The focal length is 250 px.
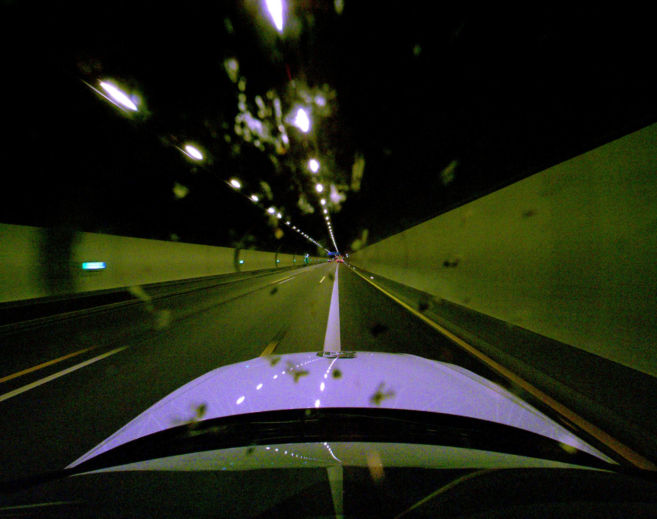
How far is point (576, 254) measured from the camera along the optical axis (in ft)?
13.4

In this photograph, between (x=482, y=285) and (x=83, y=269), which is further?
(x=83, y=269)

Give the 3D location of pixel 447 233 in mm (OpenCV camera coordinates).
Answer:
(4072, -879, 8732)

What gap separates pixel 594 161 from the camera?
3.63 metres

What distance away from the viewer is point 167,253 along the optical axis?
60.8 feet

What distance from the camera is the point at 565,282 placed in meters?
4.24

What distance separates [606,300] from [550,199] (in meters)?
1.91

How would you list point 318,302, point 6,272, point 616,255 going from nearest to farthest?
point 616,255 < point 318,302 < point 6,272

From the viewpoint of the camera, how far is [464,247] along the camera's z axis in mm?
7639

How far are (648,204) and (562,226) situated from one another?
1.21 meters

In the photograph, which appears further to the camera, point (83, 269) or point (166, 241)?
point (166, 241)

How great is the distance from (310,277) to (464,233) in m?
16.0

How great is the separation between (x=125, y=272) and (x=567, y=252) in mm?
19740

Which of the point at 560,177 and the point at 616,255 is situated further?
the point at 560,177

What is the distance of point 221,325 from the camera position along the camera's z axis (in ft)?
19.4

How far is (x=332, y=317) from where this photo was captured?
6.70 m

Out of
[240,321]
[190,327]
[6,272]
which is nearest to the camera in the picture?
[190,327]

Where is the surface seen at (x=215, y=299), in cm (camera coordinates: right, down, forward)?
(-482, 168, 1007)

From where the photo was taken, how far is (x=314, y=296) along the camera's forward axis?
10.2m

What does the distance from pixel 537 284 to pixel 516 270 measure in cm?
65

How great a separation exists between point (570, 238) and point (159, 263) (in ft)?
70.3

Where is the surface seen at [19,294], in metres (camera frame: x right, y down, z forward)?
(-12.44, 1.43, 9.75)

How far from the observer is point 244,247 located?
32884 millimetres
